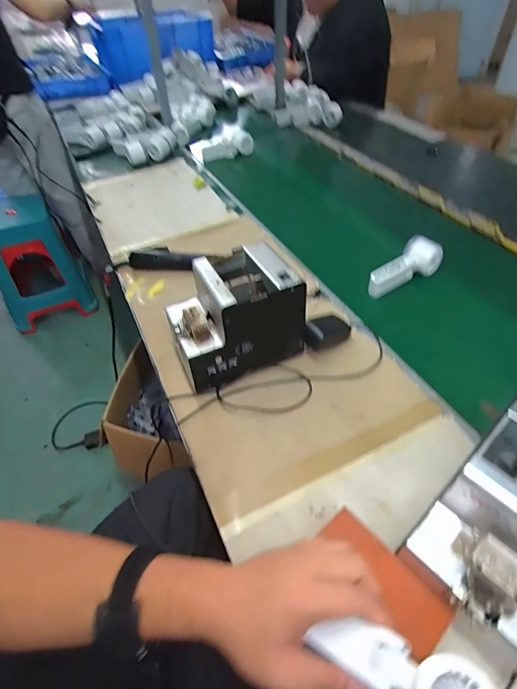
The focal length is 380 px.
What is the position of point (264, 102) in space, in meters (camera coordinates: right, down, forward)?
(0.027, -1.133, 1.789)

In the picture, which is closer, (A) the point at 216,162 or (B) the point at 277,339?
(B) the point at 277,339

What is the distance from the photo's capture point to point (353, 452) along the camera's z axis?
49.9 centimetres

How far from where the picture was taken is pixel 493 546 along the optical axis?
1.049 ft

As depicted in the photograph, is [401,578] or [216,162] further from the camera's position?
[216,162]

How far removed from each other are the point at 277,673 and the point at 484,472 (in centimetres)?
22.6

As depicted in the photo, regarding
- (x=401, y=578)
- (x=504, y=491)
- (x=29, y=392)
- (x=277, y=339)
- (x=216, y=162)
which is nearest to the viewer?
(x=504, y=491)

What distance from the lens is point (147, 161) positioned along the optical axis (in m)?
1.328

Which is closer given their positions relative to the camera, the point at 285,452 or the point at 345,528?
the point at 345,528

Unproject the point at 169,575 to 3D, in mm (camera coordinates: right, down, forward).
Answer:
(-75, 196, 324)

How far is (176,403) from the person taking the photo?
572mm

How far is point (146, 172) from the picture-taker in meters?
1.242

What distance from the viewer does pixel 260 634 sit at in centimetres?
29.4

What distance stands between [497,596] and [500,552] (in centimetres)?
3.3

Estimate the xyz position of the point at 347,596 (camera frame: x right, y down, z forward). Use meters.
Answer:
(0.071, 0.201, 0.305)

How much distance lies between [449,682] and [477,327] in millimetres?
570

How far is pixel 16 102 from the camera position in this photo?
5.615ft

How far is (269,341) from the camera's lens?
571 mm

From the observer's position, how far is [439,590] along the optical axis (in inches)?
13.68

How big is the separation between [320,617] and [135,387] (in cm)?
97.0

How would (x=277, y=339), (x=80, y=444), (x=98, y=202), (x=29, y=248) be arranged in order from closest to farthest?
(x=277, y=339) < (x=98, y=202) < (x=80, y=444) < (x=29, y=248)

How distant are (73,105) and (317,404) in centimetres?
245.6

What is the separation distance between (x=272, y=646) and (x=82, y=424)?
1433 mm
